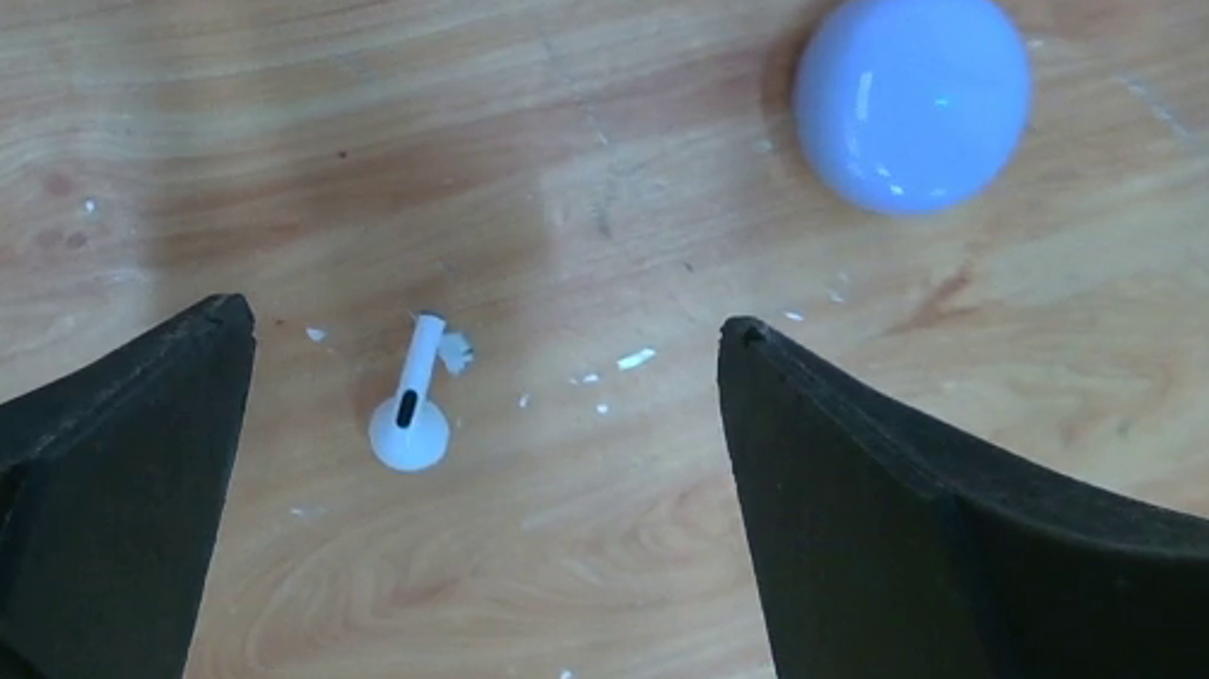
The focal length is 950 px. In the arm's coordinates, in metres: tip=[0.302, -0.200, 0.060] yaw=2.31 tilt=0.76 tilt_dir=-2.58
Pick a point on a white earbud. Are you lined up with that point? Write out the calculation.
White earbud: pixel (413, 408)
Going straight down, the gripper lands at: (441, 271)
Offset right in the image ~ -0.007 m
Offset up in the image ~ -0.025 m
Image right, in the arm's axes = (cos(yaw), sin(yaw)) = (cos(2.31), sin(2.31)) = (-0.674, 0.739)
Image up, in the arm's axes = (-sin(yaw), cos(yaw)) = (-0.739, -0.674)
Move = offset right * image right + offset up * image up = -0.007 * (-0.674, 0.739) + (-0.025) * (-0.739, -0.674) = (0.023, 0.012) m
Goal = tip + move = (0.302, -0.200) + (0.023, 0.012) = (0.325, -0.188) m
Distance to move = sqrt(0.023**2 + 0.012**2) = 0.026 m
Lined up (within 0.02 m)? 0.026 >= 0.02, so no
